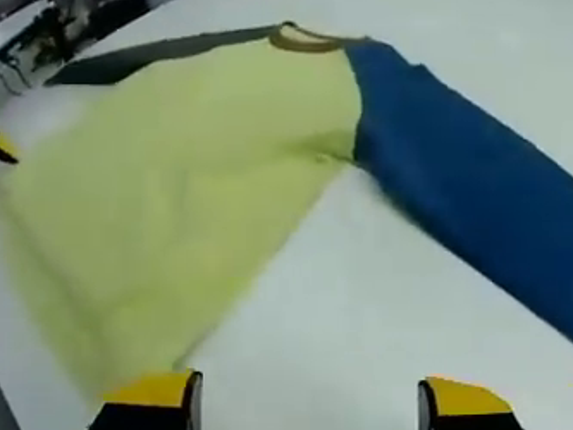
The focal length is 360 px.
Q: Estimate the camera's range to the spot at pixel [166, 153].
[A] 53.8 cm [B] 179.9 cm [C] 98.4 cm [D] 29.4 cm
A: [D]
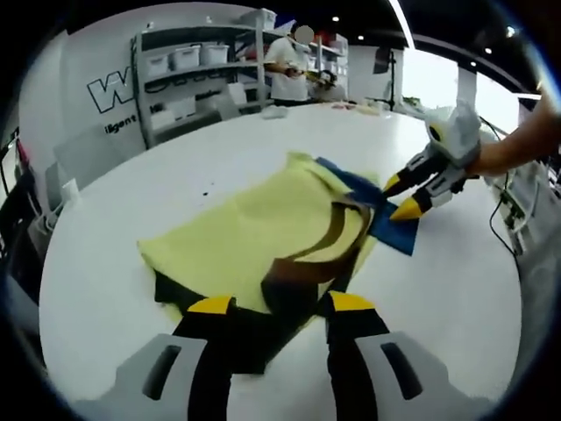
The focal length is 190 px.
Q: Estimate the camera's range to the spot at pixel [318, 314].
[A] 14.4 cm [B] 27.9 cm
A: [A]
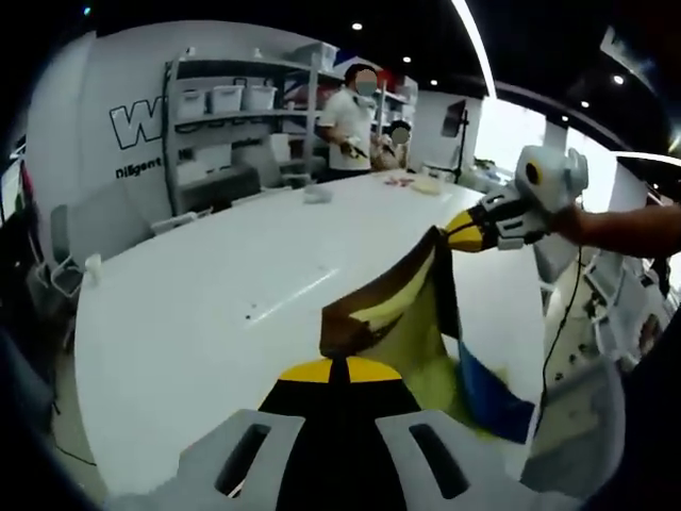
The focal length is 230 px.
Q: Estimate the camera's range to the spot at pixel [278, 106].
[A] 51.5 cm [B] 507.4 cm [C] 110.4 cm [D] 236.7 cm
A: [D]
